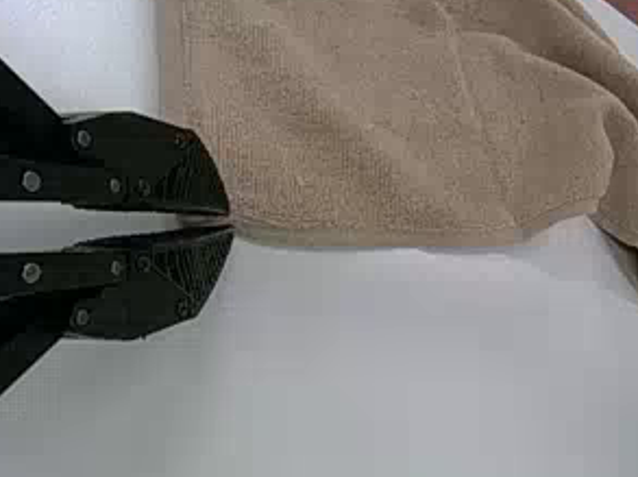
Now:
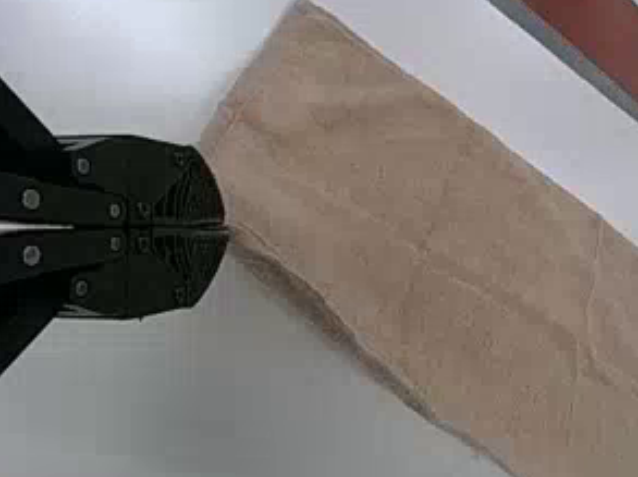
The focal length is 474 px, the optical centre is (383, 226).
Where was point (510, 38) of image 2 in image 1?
out of view
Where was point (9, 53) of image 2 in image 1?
out of view
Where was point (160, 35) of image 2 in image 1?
out of view
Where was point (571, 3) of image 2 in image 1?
out of view
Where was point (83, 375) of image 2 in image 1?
out of view
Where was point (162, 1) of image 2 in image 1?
out of view
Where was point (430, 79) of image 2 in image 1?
out of view
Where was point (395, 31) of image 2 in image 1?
out of view
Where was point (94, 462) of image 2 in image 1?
out of view
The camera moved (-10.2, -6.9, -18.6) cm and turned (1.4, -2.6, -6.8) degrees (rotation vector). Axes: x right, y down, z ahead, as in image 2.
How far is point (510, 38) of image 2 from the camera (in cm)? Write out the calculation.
In image 1: out of view, so can't triangulate
Estimated depth ≈ 56.0 cm
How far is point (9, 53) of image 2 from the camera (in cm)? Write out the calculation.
In image 1: out of view, so can't triangulate
Estimated depth ≈ 28.4 cm
